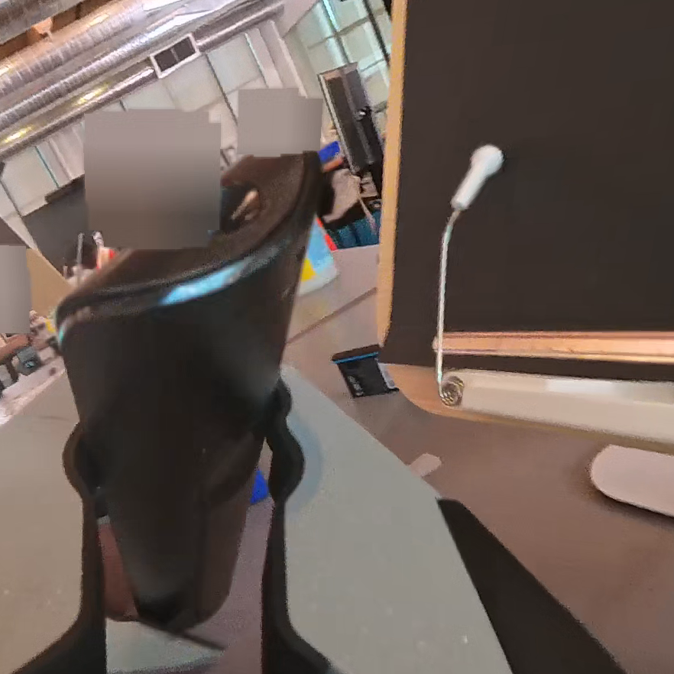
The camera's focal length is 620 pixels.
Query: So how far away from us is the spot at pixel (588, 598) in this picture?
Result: About 25.9 cm.
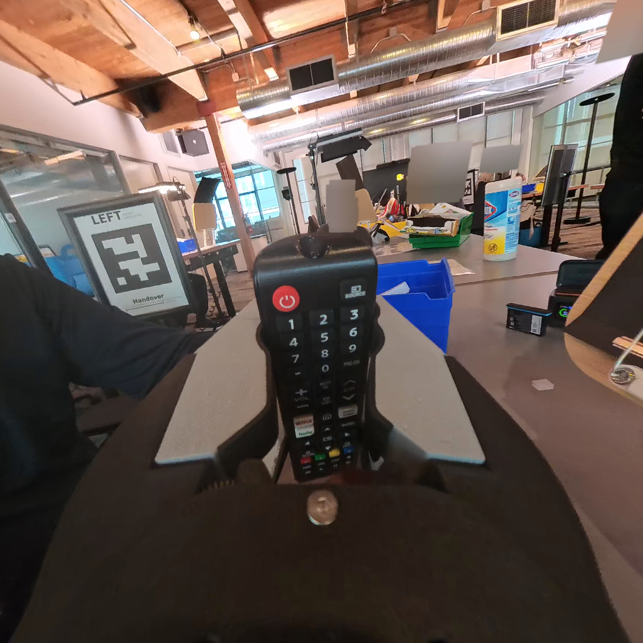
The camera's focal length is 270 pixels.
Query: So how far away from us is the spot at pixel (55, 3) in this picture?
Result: About 261.9 cm.
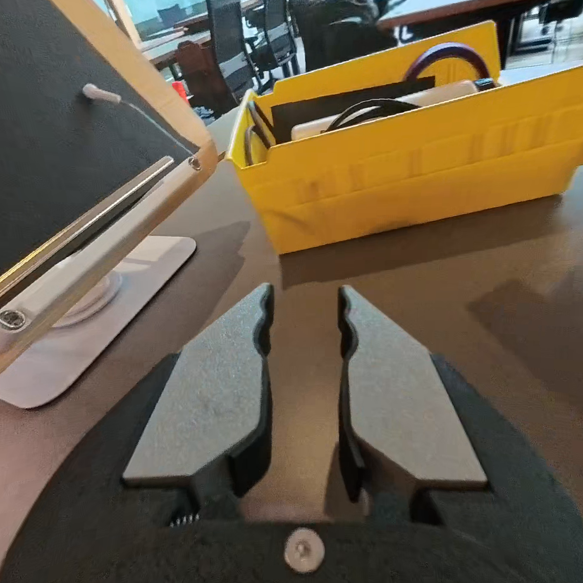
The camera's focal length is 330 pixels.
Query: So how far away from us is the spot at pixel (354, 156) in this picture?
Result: About 26.0 cm.
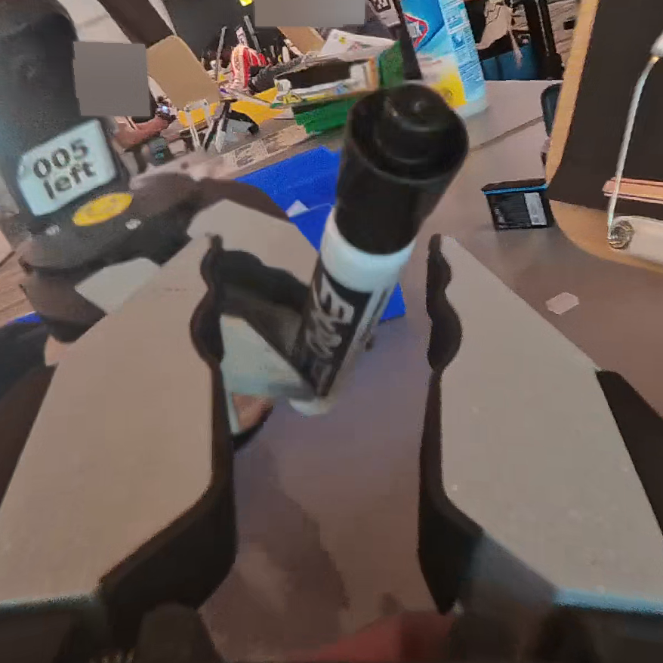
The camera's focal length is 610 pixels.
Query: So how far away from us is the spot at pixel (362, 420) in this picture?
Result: About 35.8 cm.
